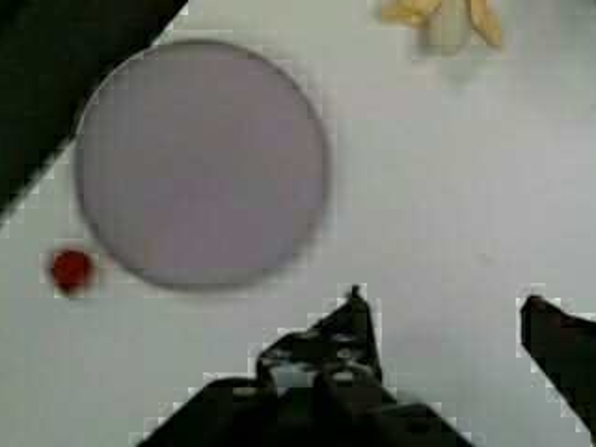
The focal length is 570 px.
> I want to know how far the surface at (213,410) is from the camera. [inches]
3.9 in.
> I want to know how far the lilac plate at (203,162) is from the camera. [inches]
19.0 in.
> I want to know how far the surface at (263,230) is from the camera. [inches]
19.2 in.
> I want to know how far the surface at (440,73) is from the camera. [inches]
19.2 in.
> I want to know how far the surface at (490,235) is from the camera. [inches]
19.3 in.
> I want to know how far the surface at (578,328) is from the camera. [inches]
5.7 in.
